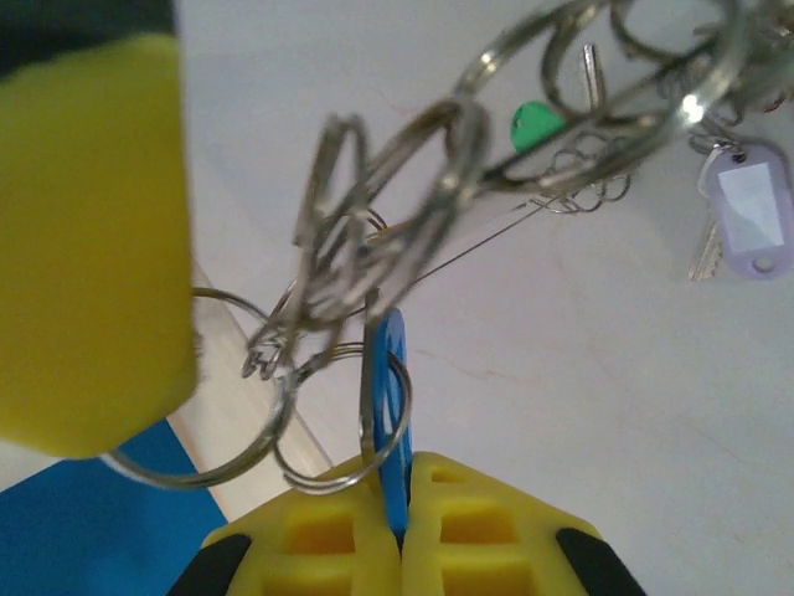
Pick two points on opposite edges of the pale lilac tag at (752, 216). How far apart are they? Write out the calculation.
True size ~ 4.5 cm
Endpoints: (741, 155), (764, 280)
Size in pixels = sqrt((764 - 741)**2 + (280 - 155)**2) = 127 px
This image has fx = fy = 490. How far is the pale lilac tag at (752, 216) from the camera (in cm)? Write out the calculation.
Depth = focal length * true size / size in pixels = 490 * 4.5 / 127 = 17.4 cm
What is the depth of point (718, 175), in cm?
17.0
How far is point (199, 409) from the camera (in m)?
0.611
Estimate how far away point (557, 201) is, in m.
0.221
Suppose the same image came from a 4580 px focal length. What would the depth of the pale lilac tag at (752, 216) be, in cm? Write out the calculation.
Depth = focal length * true size / size in pixels = 4580 * 4.5 / 127 = 162.3 cm
